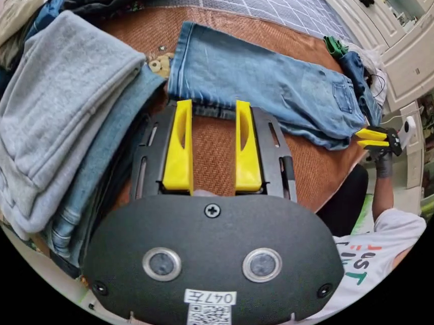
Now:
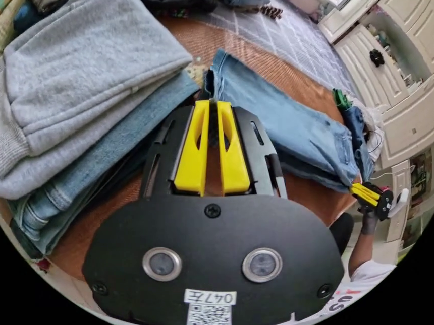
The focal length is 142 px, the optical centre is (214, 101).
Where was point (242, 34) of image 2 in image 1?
[208, 4]
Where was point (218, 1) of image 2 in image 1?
out of view
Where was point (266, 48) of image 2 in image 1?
[239, 12]
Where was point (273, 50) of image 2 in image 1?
[247, 11]
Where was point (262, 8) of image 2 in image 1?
out of view
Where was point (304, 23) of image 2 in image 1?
out of view
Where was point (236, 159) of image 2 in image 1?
moved
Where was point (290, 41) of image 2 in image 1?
out of view
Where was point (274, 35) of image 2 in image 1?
out of view
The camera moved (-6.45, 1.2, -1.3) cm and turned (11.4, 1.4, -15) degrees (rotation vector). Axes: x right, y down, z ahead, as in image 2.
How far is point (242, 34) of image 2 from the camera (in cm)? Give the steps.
In image 1: (208, 4)
Lens distortion: too large to triangulate
Depth ≈ 50.1 cm
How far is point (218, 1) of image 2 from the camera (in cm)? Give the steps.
In image 1: out of view, so can't triangulate
Depth ≈ 55.0 cm
